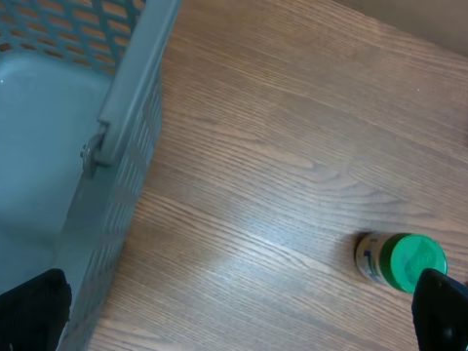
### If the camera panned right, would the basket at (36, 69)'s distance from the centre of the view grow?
yes

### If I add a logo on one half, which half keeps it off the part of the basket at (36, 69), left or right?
right

